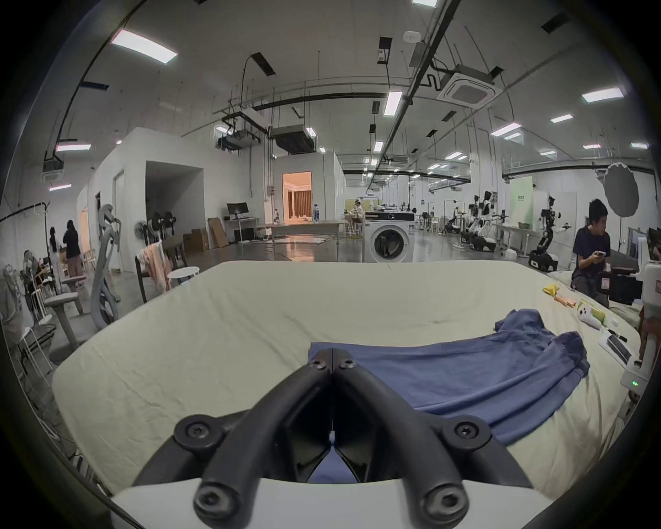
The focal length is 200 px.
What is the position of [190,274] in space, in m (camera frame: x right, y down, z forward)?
(-1.117, 0.073, 1.300)

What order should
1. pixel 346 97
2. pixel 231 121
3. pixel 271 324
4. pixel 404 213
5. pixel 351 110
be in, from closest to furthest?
pixel 271 324 → pixel 404 213 → pixel 346 97 → pixel 231 121 → pixel 351 110

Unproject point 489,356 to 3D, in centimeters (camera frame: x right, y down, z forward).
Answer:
(33.7, 19.5, 29.6)

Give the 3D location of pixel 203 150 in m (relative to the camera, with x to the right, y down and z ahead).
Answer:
(-3.538, -3.184, 4.037)

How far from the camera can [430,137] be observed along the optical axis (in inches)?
280.83

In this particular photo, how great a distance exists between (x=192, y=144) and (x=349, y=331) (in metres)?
5.85

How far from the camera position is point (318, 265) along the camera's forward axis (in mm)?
991

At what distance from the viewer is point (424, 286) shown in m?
0.69

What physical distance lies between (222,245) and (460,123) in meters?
8.70

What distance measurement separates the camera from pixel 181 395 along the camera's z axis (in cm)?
22.0

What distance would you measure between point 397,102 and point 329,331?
4.85 m

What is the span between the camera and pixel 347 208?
7.48m

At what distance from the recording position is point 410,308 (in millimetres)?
533

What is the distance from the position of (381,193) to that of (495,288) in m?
7.62

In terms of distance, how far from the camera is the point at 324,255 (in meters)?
3.84

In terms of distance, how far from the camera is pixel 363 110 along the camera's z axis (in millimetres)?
6204

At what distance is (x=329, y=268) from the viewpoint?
3.111 feet

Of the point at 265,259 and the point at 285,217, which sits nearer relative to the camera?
the point at 265,259

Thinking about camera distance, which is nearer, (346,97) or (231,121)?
(346,97)

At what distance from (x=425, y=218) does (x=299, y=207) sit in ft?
16.51

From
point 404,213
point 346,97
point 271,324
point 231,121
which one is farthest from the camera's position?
point 231,121

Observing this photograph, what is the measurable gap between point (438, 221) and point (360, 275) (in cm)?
754.7

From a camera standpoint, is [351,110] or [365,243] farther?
[351,110]
